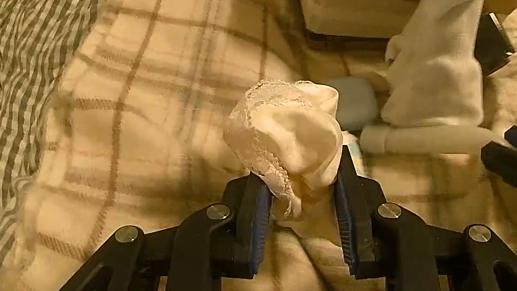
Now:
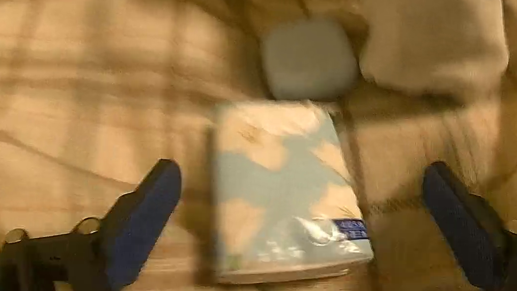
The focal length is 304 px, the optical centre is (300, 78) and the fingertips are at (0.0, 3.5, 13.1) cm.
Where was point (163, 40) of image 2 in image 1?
[252, 73]
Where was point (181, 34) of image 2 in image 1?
[263, 71]
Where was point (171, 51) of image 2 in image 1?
[256, 82]
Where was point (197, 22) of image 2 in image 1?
[273, 65]
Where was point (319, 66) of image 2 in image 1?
[352, 109]
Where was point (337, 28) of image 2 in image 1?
[368, 87]
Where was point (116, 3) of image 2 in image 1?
[218, 39]
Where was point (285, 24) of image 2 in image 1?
[332, 77]
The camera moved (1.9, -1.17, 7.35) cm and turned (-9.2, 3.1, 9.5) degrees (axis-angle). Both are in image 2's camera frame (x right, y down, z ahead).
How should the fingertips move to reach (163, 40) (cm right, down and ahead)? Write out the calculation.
In image 1: (252, 73)
Lens distortion: too large to triangulate
Estimated depth ~ 13.9 cm
Right of the camera ~ -6.8 cm
Down from the camera ~ -1.9 cm
From the fingertips = (right, down, depth) - fingertips = (-6.8, -1.9, 13.9) - (0.0, 3.5, 13.1) = (-6.8, -5.4, 0.8) cm
Between the fingers? no
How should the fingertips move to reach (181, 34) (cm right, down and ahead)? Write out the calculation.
In image 1: (263, 71)
Lens distortion: too large to triangulate
Estimated depth ~ 14.4 cm
Right of the camera ~ -6.0 cm
Down from the camera ~ -2.2 cm
From the fingertips = (right, down, depth) - fingertips = (-6.0, -2.2, 14.4) - (0.0, 3.5, 13.1) = (-6.0, -5.7, 1.3) cm
Between the fingers? no
